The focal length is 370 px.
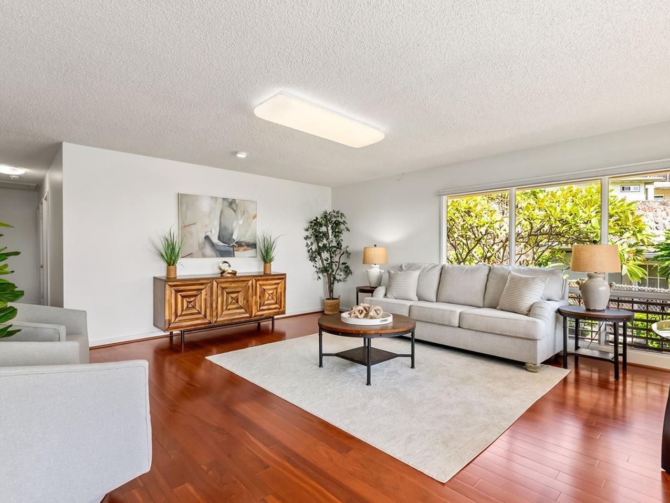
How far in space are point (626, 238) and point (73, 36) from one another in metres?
5.14

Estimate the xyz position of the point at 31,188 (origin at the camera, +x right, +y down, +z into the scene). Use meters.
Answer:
(-6.14, -1.27, 7.48)

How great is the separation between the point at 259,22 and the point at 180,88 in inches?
43.8

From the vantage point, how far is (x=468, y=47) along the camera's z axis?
7.41 ft

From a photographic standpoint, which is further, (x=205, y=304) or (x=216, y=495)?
(x=205, y=304)

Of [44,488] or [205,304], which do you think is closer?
[44,488]

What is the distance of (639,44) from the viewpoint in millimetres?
2224

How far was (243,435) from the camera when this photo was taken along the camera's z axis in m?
2.29

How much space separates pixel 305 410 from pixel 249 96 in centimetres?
248

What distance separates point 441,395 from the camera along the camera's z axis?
115 inches

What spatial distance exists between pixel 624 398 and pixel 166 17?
4.11 m

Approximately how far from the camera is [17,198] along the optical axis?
7.55 metres

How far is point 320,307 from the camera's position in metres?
7.19

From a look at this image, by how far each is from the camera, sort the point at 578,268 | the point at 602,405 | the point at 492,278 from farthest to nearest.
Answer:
the point at 492,278
the point at 578,268
the point at 602,405

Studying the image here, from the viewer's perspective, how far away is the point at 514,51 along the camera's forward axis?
7.59 ft

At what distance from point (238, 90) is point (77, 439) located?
2.47m

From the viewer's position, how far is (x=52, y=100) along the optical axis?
308 centimetres

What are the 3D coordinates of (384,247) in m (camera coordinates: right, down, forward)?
(0.84, -0.07, 6.22)

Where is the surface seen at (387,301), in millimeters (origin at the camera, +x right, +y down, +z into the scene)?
(703, 674, 4854)

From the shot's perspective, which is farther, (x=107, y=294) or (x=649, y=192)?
(x=107, y=294)

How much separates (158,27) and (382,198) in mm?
4674

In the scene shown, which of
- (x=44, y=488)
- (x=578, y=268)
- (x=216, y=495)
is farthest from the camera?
(x=578, y=268)

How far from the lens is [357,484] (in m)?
1.81
